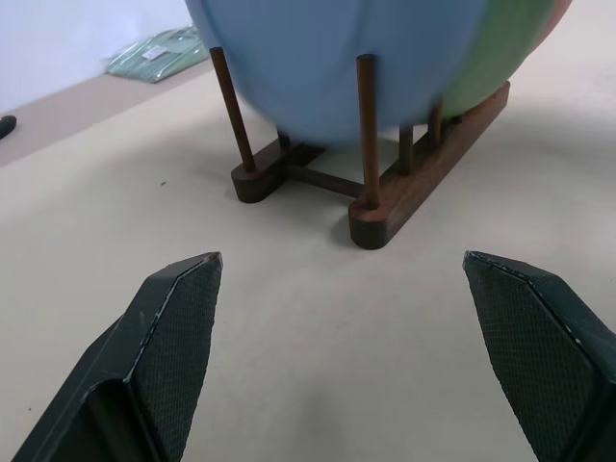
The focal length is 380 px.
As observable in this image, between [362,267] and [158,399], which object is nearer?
[158,399]

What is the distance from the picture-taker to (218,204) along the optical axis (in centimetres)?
26.4

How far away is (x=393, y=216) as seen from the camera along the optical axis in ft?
0.67

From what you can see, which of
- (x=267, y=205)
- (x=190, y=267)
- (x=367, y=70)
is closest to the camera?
(x=190, y=267)

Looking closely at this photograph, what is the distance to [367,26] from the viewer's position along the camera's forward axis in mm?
154

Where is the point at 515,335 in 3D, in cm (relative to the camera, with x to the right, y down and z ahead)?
(4.3, 2.1, 7.9)

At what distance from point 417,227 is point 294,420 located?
12.4 centimetres

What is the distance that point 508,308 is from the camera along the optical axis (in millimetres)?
81

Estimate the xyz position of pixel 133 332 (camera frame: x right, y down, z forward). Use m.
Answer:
(-0.029, 0.017, 0.063)

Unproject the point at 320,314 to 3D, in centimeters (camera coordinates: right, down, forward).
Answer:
(0.6, 3.8, 17.8)

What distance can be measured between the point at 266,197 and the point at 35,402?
165 mm

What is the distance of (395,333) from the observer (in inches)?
6.42

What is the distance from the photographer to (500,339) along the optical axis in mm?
85

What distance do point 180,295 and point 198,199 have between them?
0.676ft

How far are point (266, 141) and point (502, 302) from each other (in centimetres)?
26.9

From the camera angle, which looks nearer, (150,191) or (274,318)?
(274,318)

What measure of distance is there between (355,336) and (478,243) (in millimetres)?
87

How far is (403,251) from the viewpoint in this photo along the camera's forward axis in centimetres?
20.3

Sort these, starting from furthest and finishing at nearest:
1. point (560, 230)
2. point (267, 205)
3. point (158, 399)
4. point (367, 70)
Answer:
point (267, 205)
point (560, 230)
point (367, 70)
point (158, 399)

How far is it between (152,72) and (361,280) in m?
0.48

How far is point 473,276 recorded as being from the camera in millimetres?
97

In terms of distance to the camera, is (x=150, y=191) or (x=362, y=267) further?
(x=150, y=191)

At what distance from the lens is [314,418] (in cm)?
13.9
